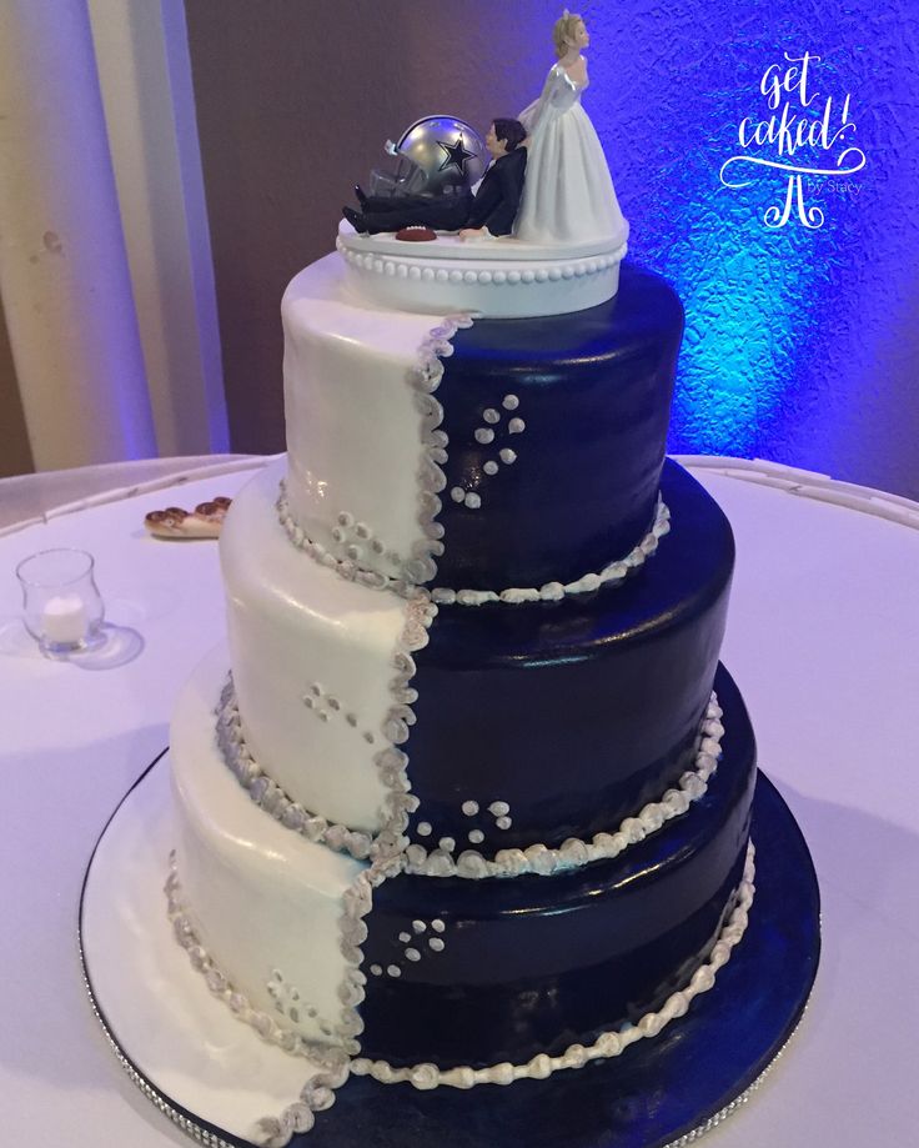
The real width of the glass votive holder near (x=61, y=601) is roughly 5.1 cm.
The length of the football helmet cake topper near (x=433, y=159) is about 5.3 cm.
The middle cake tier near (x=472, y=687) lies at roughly 64.0 cm from the camera.
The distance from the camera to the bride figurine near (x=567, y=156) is 64.1 cm.
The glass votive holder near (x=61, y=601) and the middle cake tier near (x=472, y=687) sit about 46.3 cm from each other.
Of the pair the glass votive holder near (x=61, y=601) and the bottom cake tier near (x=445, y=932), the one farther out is the glass votive holder.
